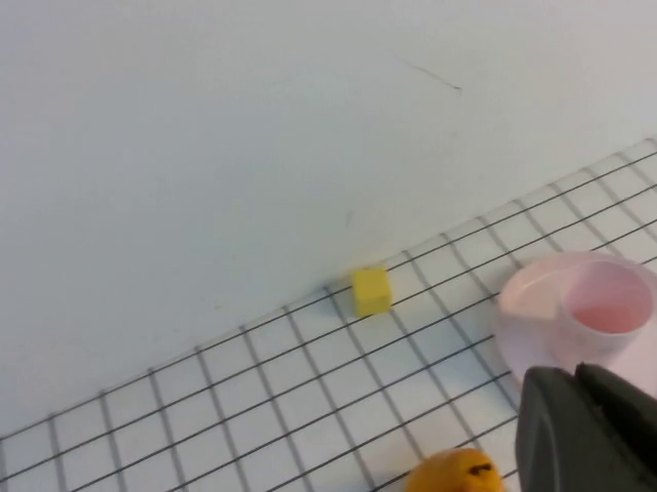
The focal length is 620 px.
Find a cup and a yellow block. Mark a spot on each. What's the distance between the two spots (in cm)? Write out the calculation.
Cup: at (608, 296), depth ≈ 62.3 cm
Yellow block: at (373, 294), depth ≈ 64.5 cm
Difference across the image ≈ 23.0 cm
Depth difference = 64.5 − 62.3 = 2.2 cm
Straight-line distance = √(difference across the image² + depth difference²) = √(23.0² + 2.2²) = 23.1 cm
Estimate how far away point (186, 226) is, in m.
0.529
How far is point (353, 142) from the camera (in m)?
0.545
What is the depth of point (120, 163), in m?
0.445
